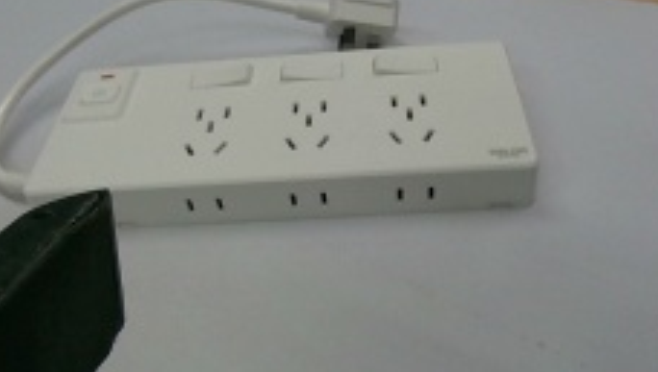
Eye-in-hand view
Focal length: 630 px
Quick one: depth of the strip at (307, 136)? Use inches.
~10.5 inches.
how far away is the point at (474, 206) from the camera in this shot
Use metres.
~0.258 metres.
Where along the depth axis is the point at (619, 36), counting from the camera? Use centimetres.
~33.2 centimetres.
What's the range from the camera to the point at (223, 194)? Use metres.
~0.259 metres.
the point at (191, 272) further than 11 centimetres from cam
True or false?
True.
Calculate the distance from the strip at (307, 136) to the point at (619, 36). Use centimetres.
~18.7 centimetres.
